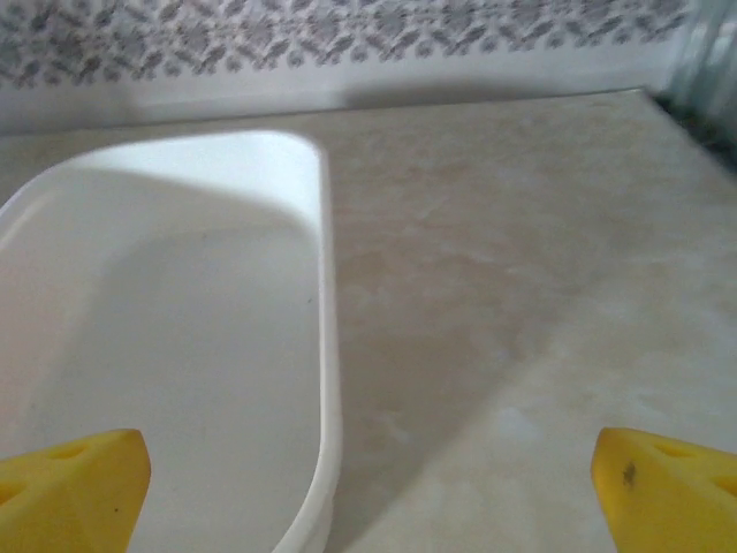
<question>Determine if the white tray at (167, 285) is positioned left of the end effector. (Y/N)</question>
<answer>Y.</answer>
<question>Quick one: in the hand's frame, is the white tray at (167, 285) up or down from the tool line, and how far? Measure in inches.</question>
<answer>down 2</answer>
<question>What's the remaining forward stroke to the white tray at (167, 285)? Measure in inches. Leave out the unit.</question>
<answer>7</answer>
